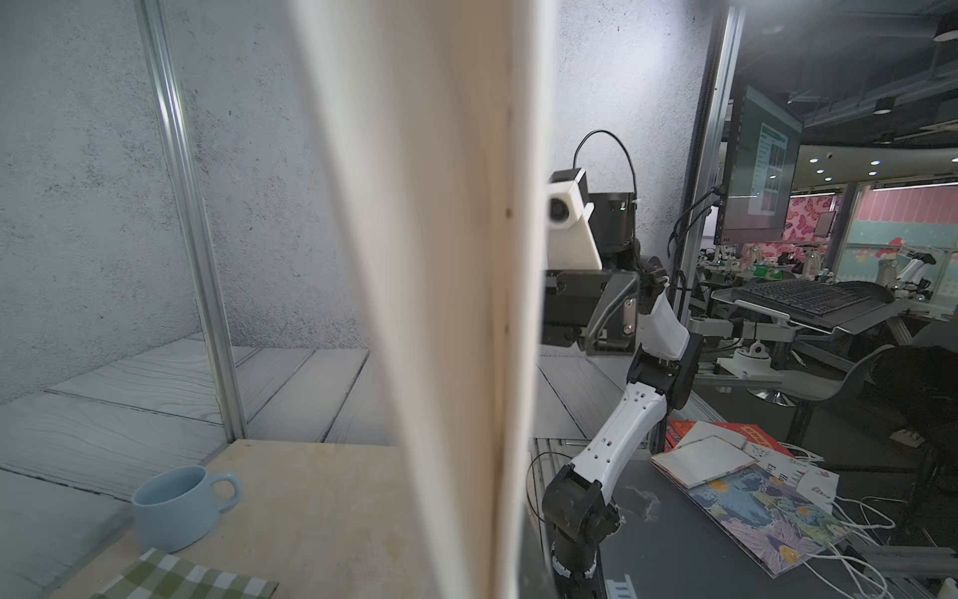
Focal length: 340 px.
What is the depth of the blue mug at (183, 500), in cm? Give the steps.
Physical size ≈ 11.3 cm
Edges: (169, 471), (201, 536)
Apparent size = √((201 − 169)² + (536 − 471)²) = 72 px
Distance from the camera = focal length × physical size / apparent size = 340 × 11.3 / 72 = 53.4 cm
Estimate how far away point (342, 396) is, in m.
0.778
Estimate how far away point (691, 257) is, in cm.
64.9
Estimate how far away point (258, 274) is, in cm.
72.7
